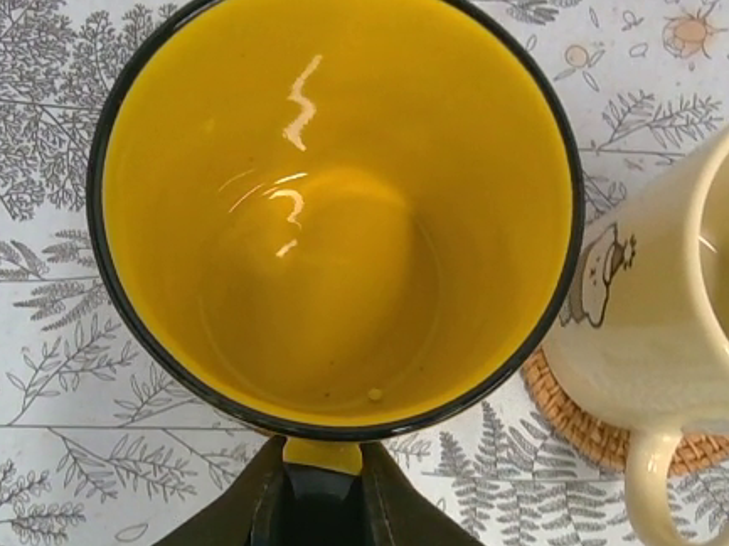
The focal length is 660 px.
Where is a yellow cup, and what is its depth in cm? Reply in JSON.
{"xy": [337, 176], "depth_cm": 17.6}
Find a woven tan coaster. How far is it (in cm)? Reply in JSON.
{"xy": [601, 444], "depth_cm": 23.3}
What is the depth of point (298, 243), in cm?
18.2
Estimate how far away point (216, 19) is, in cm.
12.3
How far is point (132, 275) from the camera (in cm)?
12.3
